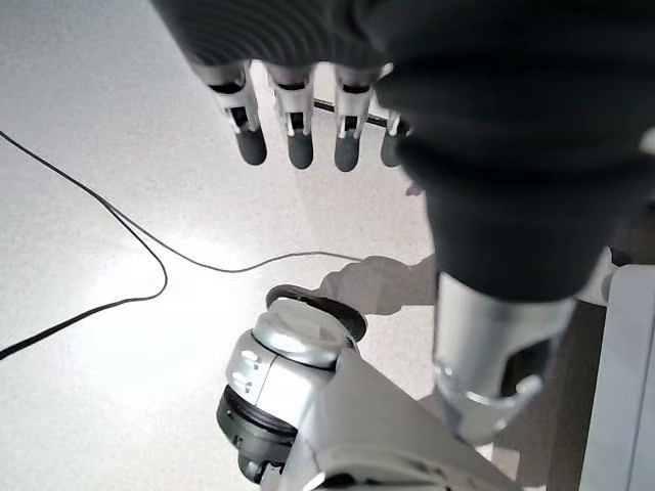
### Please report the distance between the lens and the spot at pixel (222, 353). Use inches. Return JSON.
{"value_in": 22.1}

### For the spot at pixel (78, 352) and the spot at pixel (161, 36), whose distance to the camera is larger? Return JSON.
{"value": "spot at pixel (161, 36)"}

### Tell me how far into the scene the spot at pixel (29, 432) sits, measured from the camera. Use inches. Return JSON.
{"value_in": 21.3}

